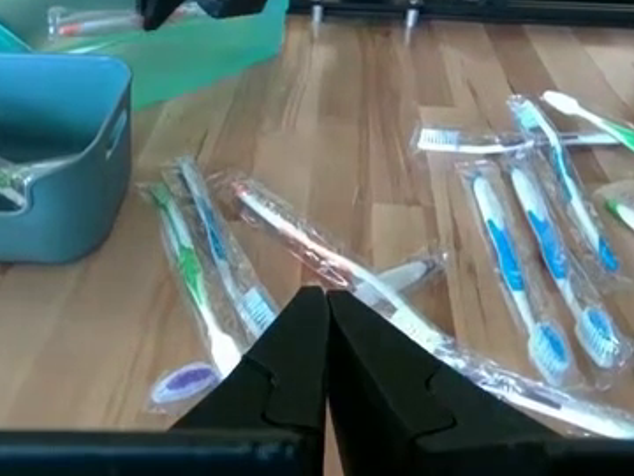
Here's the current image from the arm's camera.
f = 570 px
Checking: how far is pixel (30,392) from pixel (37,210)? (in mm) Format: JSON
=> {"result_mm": 95}
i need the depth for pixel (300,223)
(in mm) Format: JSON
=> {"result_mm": 377}
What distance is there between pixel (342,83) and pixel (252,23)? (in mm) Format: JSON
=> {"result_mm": 102}
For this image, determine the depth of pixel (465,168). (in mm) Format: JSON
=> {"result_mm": 439}
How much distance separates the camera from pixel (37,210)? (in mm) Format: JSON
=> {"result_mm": 298}
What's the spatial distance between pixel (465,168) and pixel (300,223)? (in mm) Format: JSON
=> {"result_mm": 144}
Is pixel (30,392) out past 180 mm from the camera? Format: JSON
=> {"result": true}
